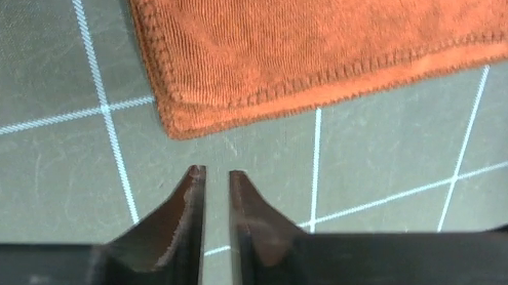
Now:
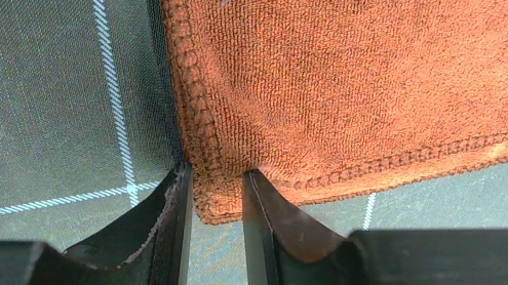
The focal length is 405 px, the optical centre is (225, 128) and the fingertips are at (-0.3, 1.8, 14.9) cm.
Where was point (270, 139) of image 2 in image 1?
[215, 53]
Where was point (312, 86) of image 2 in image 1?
[249, 7]
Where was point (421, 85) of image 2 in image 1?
[344, 3]
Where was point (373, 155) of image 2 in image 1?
[311, 69]
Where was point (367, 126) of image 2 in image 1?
[303, 43]
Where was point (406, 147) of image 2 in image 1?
[340, 61]
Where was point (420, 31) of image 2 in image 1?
out of view
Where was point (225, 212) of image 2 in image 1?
[188, 128]
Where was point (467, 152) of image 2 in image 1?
[396, 65]
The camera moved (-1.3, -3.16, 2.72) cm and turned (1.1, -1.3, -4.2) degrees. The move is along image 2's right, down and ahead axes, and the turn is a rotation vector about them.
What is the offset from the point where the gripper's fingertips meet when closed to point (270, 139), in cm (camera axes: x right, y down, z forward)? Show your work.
Same point in image 1: (215, 53)
Lens distortion: small
Corrected for the turn = (215, 53) rotated by (-1.1, 1.3, 4.2) degrees = (229, 61)
Parallax in y = 61 - 139 = -78 px
Pixels from centre = 61 - 128 = -67 px
Depth = (focal length × move down - pixels from centre × move ahead) / parallax = (405 × (-3.16) - (-67) × 2.72) / (-78) = (-1279.8 - (-182.24)) / (-78) = -1097.56 / (-78) = 14.1 cm
Right of the camera = (x - centre x) × depth / focal length = (270 - 225) × 14.1 / 405 = 1.6 cm
Down from the camera = (y - centre y) × depth / focal length = (139 - 128) × 14.1 / 405 = 0.4 cm
From the fingertips = (right, down, depth) - fingertips = (1.6, 0.4, 14.1) - (-0.3, 1.8, 14.9) = (1.9, -1.4, -0.8) cm
Between the fingers? maybe
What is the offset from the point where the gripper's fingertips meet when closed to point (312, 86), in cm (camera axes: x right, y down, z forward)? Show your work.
Same point in image 1: (249, 7)
Lens distortion: small
Corrected for the turn = (249, 7) rotated by (-1.1, 1.3, 4.2) degrees = (267, 18)
Parallax in y = 18 - 86 = -68 px
Pixels from centre = 18 - 128 = -110 px
Depth = (focal length × move down - pixels from centre × move ahead) / parallax = (405 × (-3.16) - (-110) × 2.72) / (-68) = (-1279.8 - (-299.2)) / (-68) = -980.6 / (-68) = 14.4 cm
Right of the camera = (x - centre x) × depth / focal length = (312 - 225) × 14.4 / 405 = 3.1 cm
Down from the camera = (y - centre y) × depth / focal length = (86 - 128) × 14.4 / 405 = -1.5 cm
From the fingertips = (right, down, depth) - fingertips = (3.1, -1.5, 14.4) - (-0.3, 1.8, 14.9) = (3.4, -3.3, -0.5) cm
Between the fingers? no
